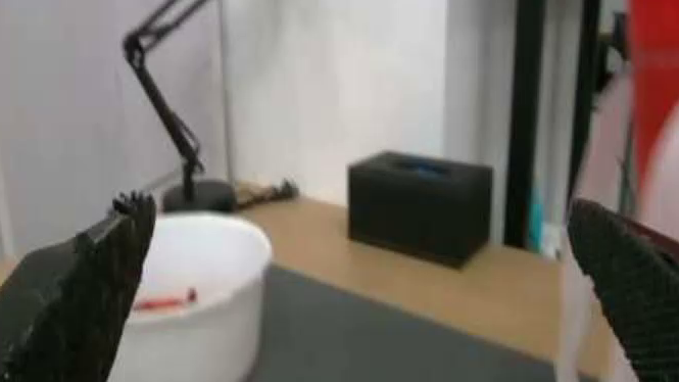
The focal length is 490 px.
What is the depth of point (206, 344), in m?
0.44
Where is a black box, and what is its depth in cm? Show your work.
Position in the image: (418, 205)
Edges: (348, 198), (489, 219)
Span in the image = sqrt((489 - 348)^2 + (219 - 198)^2) = 143 px
True span ≈ 22.5 cm
Depth = focal length * true span / span in the image = 490 * 22.5 / 143 = 77.1 cm
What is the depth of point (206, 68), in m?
1.11
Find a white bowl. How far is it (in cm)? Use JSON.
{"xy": [183, 356], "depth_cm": 42.9}
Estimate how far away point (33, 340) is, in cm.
7.8
